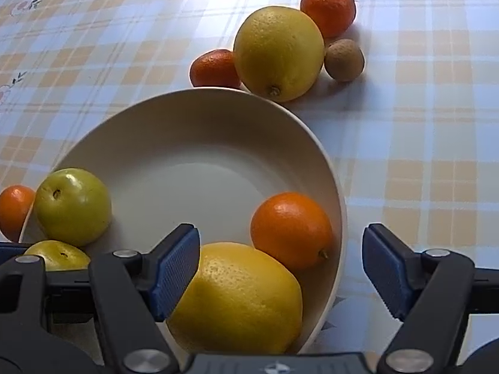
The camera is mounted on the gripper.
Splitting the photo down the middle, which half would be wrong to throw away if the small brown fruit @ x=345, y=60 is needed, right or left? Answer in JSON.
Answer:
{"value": "right"}
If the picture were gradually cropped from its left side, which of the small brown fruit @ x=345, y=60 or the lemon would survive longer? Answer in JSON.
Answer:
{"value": "the small brown fruit"}
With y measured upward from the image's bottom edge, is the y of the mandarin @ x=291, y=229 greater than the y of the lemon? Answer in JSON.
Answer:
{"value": "yes"}
